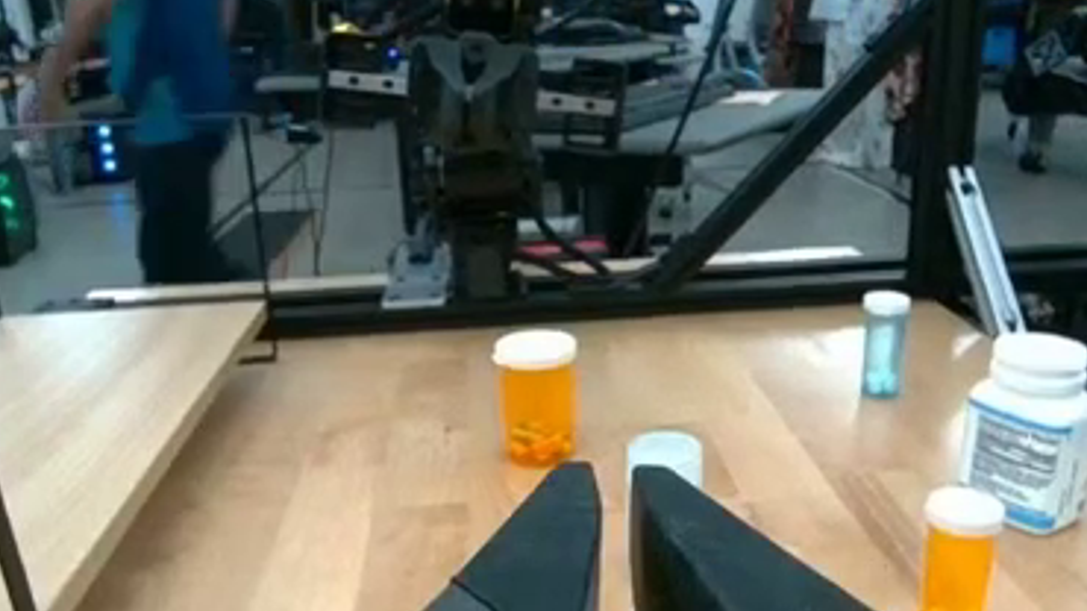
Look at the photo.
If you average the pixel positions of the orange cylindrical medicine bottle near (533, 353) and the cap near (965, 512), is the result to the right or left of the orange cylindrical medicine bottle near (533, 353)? right
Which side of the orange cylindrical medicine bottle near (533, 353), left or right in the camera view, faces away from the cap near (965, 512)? left
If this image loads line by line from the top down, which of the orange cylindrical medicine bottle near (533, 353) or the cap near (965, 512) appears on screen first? the orange cylindrical medicine bottle
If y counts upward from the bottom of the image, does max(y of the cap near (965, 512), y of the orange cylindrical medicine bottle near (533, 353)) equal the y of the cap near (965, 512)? no
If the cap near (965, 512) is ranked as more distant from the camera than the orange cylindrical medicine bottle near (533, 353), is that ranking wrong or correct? wrong
